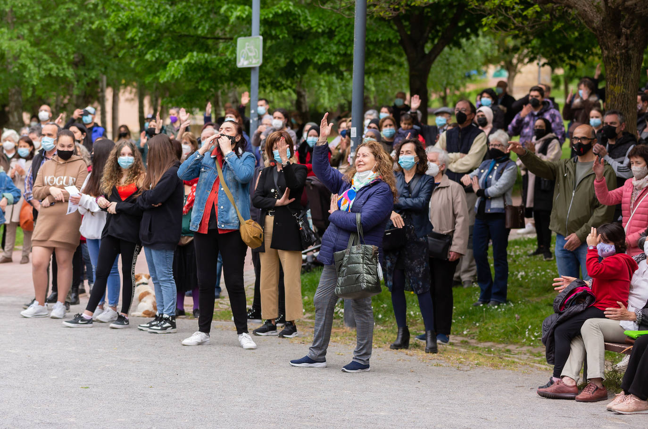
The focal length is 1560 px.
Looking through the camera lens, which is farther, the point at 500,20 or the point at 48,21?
the point at 48,21

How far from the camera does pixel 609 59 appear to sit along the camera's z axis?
19.5 m

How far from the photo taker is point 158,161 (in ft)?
53.1

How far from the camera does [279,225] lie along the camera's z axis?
16187 millimetres

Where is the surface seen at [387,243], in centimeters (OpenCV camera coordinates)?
(62, 28, 1520)

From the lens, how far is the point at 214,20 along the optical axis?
3847 centimetres

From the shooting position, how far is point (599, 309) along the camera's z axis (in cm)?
1262

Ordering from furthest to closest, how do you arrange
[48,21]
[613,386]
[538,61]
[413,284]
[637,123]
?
[48,21], [538,61], [637,123], [413,284], [613,386]

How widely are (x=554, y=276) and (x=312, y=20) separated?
52.2 ft

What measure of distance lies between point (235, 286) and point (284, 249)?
3.33 ft

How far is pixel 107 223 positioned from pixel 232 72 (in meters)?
22.9

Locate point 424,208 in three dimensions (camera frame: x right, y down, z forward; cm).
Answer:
(101, -6, 1559)

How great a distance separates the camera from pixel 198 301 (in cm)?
1923

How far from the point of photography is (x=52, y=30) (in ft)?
179

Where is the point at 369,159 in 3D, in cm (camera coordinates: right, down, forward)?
(40, -49, 1371)

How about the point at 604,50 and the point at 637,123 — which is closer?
the point at 604,50

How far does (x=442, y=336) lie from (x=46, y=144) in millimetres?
5187

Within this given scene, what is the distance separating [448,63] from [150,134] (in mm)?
40855

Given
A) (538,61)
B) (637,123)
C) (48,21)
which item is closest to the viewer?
(637,123)

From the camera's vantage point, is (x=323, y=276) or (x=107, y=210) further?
(x=107, y=210)

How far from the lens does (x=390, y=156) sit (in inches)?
602

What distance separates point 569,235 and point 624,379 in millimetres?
4652

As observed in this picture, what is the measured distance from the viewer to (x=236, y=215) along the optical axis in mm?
15047
